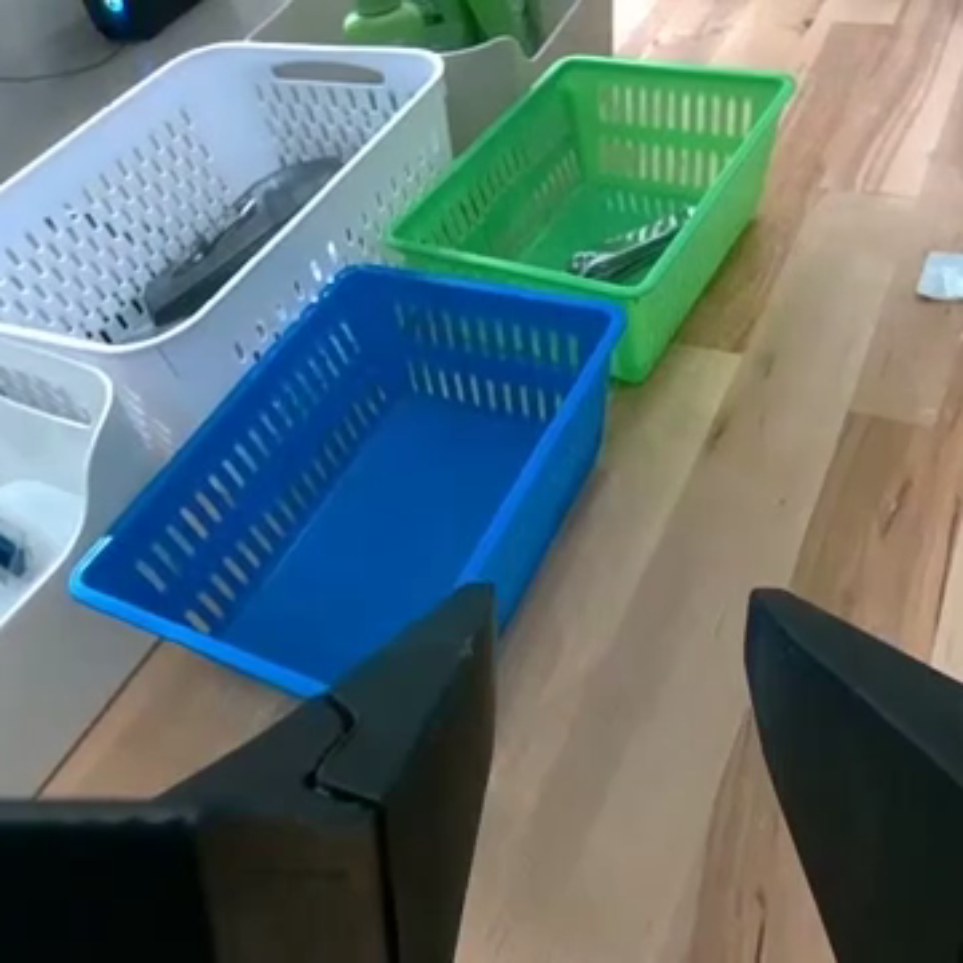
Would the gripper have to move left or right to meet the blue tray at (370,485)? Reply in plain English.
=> Aligning the TCP with the blue tray at (370,485) requires a shift to the left.
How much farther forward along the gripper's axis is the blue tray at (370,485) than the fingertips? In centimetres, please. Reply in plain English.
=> In the gripper's forward direction, the gap from the tips to the blue tray at (370,485) measures 20.3 cm.
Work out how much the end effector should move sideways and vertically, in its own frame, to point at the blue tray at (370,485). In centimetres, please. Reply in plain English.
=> The in-plane displacement from the gripper axis to the blue tray at (370,485) amounts to 7.5 cm left and 5.2 cm down.
